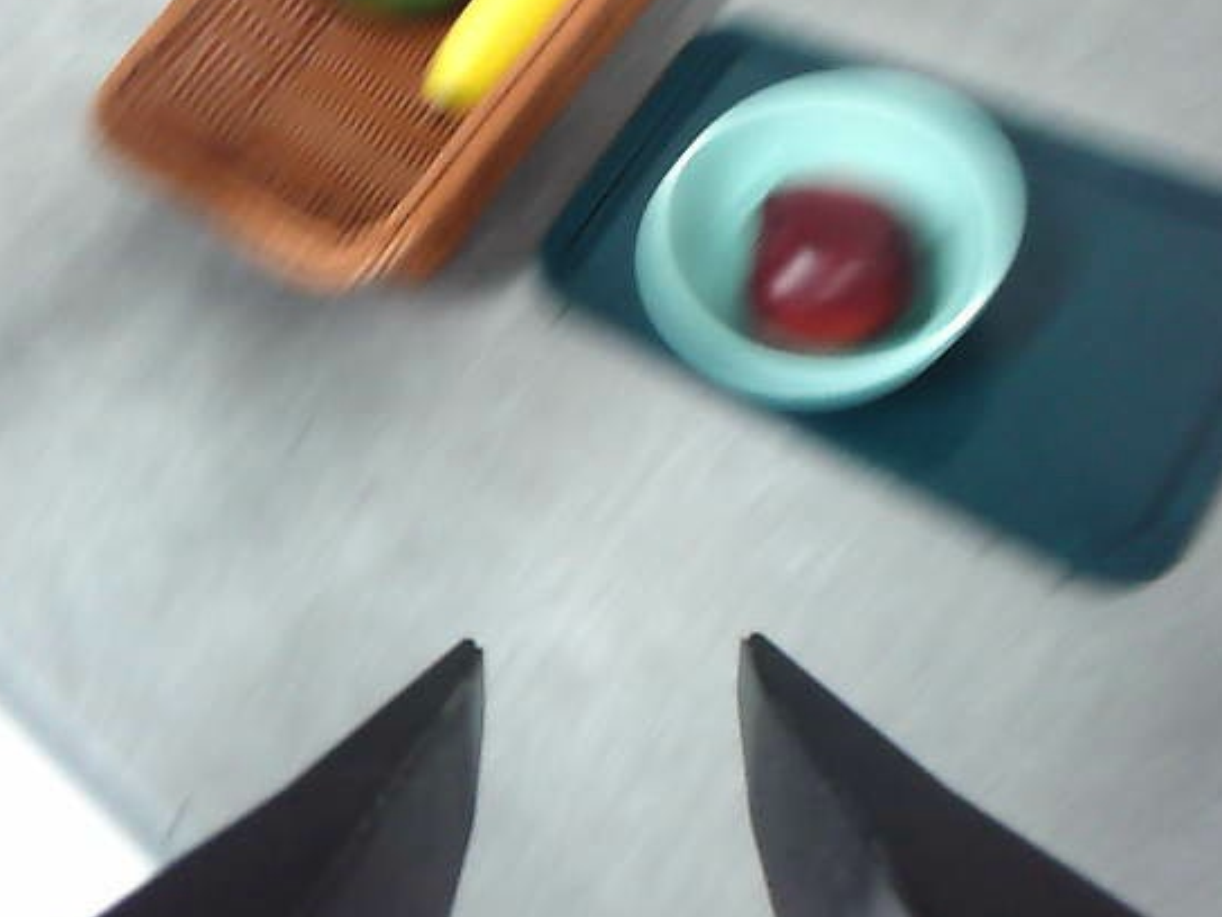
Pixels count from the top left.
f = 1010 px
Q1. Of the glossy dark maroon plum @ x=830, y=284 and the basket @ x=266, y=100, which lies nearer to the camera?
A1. The glossy dark maroon plum

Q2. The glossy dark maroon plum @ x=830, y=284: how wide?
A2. 5.4 cm

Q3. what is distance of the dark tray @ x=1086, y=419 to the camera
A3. 35.2 cm

